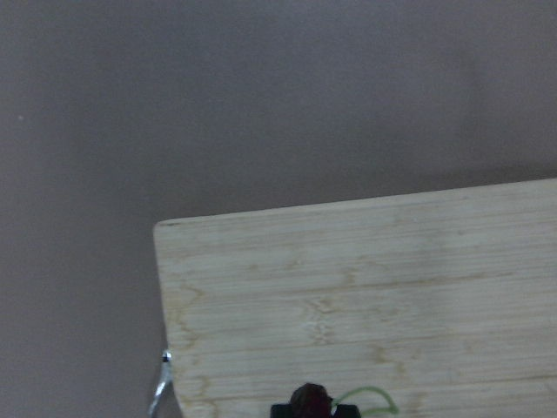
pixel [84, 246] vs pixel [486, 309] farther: pixel [84, 246]
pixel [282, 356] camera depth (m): 0.19
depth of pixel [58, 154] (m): 0.21
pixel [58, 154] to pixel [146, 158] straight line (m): 0.05
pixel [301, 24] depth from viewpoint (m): 0.20
